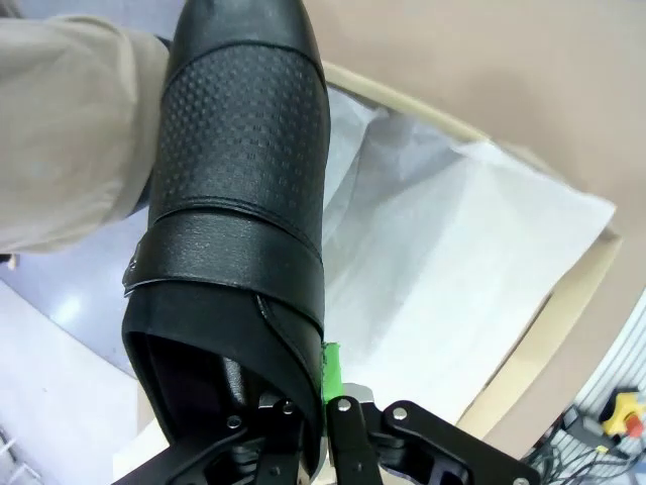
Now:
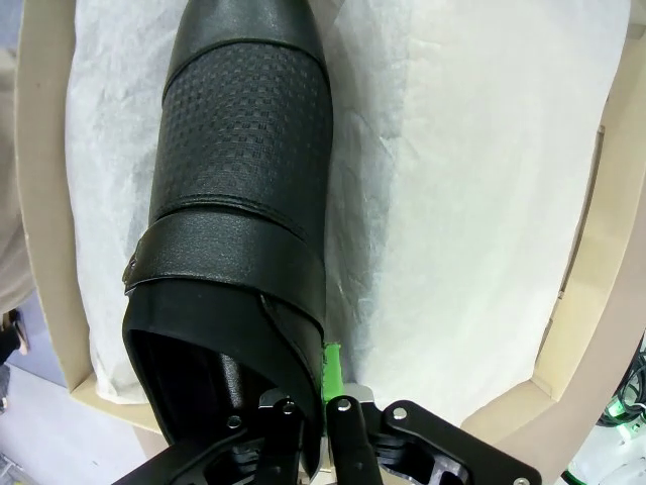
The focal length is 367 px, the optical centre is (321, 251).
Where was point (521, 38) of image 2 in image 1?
[503, 250]
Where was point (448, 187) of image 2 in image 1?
[422, 327]
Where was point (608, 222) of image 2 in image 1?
[530, 355]
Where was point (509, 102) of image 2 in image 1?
[478, 286]
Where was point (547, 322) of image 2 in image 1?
[469, 403]
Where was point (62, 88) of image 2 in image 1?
hidden
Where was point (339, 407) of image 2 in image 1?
on the gripper
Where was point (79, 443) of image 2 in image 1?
[33, 364]
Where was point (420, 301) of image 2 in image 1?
[387, 377]
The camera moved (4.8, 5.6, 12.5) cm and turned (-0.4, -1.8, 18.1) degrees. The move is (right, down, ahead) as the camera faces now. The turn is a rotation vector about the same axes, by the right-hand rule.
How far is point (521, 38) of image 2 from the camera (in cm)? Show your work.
In image 1: (503, 250)
Lens distortion: too large to triangulate
Depth ≈ 14.3 cm
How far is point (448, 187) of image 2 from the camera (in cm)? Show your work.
In image 1: (422, 327)
Lens distortion: too large to triangulate
Depth ≈ 14.9 cm
